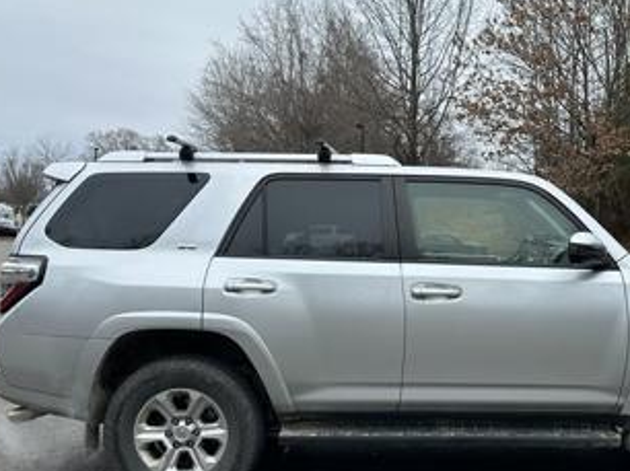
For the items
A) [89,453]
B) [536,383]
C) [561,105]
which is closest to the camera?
[536,383]

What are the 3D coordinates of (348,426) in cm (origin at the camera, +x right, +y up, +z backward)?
(18, -104, -529)

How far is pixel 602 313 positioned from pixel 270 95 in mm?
44394

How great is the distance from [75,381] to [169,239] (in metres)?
0.91

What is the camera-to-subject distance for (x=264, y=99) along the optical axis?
49.2 meters

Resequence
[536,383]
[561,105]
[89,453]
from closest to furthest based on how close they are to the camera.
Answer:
[536,383] < [89,453] < [561,105]

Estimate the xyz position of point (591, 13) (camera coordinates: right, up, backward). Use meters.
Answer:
(9.38, 7.55, -32.77)

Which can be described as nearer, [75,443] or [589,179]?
[75,443]

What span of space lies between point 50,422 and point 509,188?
14.1ft

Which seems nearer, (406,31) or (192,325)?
(192,325)

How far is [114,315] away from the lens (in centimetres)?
533

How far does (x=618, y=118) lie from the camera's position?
3372cm

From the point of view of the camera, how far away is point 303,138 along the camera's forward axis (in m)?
45.1

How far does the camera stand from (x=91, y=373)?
5.38 meters

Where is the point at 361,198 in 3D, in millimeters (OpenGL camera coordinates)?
(262, 206, -5489)

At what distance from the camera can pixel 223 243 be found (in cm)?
544

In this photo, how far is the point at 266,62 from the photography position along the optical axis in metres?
51.0

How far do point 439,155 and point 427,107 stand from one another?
2248 mm

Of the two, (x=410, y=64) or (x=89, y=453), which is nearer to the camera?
(x=89, y=453)

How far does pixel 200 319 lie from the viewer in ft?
17.3

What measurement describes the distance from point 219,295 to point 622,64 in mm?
31136

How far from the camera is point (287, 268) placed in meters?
5.33

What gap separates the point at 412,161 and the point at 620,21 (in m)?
8.68
